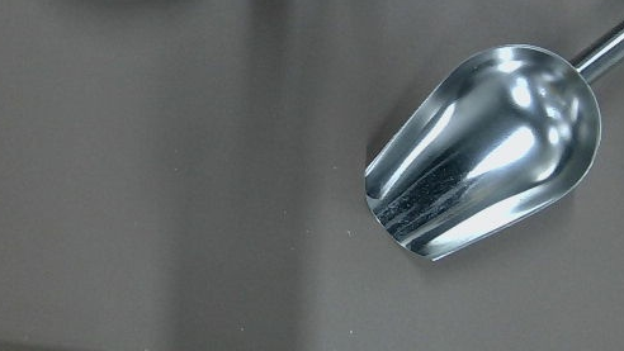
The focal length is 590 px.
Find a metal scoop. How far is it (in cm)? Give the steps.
Location: (504, 138)
Edge pixels: (522, 44), (586, 171)
Size in pixels = √((586 - 522)² + (171 - 44)²) = 142 px
True size ≈ 8.3 cm
Distance = focal length · true size / size in pixels = 590 · 8.3 / 142 = 34.5 cm
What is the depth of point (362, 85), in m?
0.387
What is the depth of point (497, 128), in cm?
35.7
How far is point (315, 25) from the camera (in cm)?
39.0
